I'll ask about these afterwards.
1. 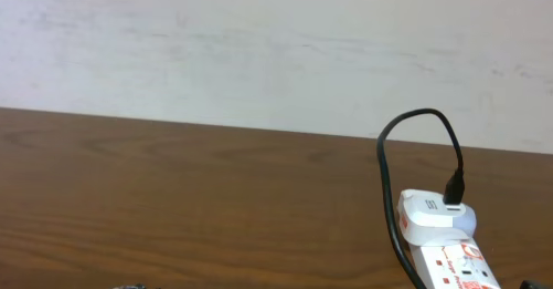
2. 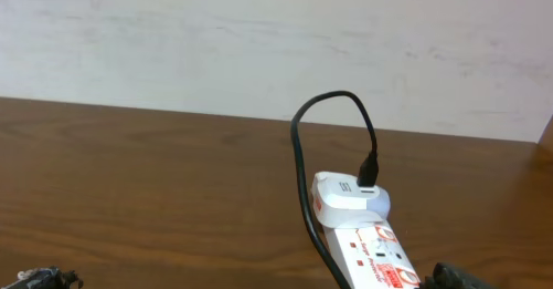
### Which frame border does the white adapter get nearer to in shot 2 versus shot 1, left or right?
left

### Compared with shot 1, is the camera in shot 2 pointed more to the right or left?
right

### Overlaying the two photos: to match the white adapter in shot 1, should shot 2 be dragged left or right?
right

